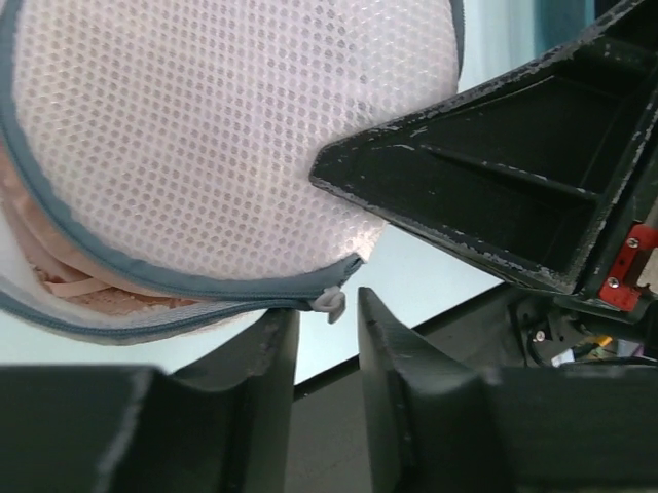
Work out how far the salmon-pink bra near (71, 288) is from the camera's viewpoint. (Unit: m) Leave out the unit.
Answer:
0.123
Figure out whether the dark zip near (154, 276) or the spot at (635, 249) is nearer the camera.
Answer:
spot at (635, 249)
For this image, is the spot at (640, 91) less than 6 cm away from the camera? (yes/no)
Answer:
No
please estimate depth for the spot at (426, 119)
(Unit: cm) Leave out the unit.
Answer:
11.8
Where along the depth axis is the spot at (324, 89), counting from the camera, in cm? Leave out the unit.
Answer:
12.3
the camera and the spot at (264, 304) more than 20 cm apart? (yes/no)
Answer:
No
